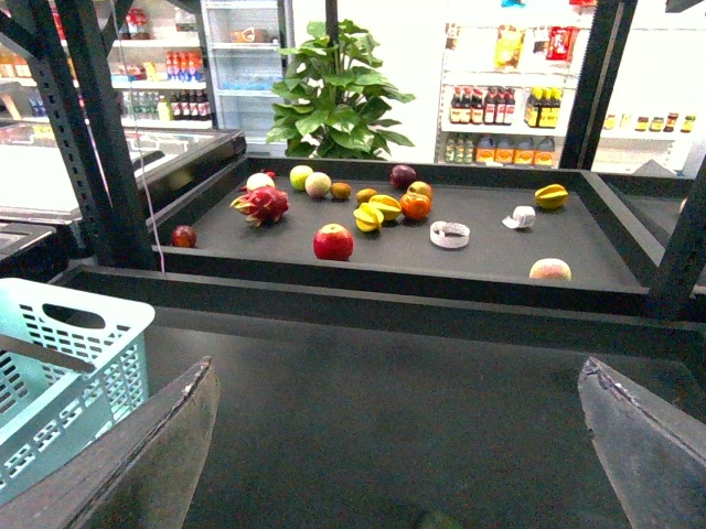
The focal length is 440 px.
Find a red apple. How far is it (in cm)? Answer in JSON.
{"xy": [332, 239], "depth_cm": 101.2}
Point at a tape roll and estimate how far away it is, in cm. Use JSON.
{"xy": [449, 236], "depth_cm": 114.1}
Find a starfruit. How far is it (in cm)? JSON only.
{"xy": [549, 197], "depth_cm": 128.9}
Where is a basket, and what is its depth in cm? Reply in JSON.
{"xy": [55, 408], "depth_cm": 42.7}
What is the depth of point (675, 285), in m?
0.740
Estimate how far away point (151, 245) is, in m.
0.956
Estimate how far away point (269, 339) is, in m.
0.800
